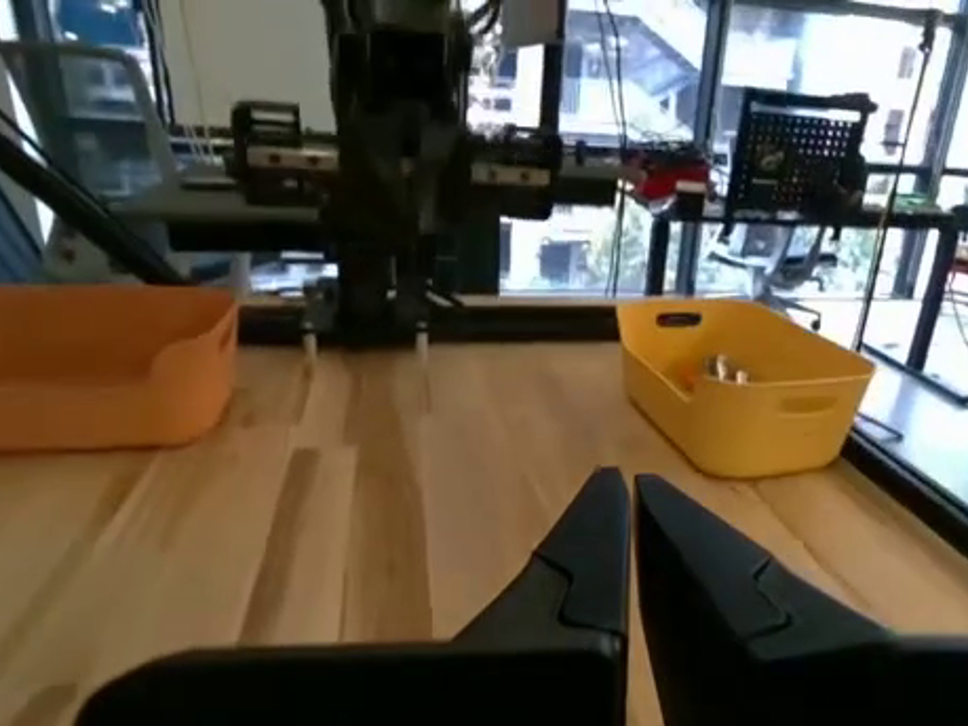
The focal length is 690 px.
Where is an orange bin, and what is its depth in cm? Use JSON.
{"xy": [41, 368], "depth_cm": 53.5}
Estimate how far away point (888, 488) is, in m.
0.482
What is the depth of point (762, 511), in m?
0.451
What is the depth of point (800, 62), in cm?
354.1
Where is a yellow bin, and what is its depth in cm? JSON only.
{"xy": [762, 429], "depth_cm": 46.2}
